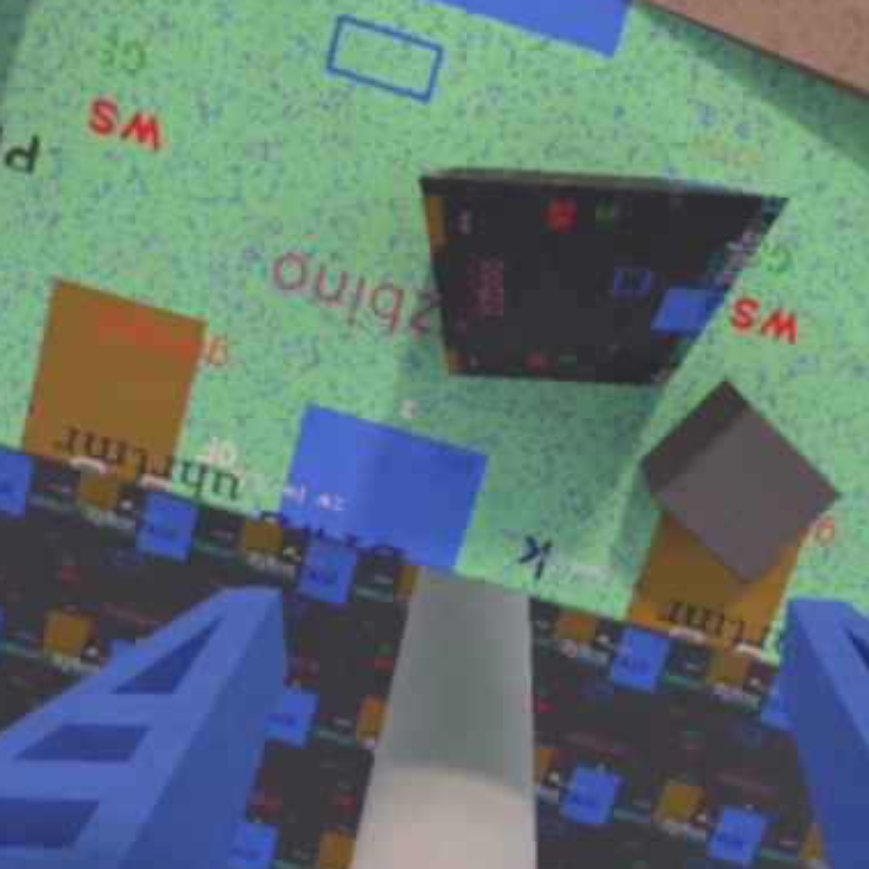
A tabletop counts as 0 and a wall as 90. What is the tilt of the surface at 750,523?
0°
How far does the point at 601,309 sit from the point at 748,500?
7.0 cm
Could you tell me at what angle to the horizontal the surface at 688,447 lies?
89°
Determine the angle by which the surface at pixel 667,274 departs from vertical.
27°
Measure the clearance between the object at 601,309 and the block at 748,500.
1.0 cm
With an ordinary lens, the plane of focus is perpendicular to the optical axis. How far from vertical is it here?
74°
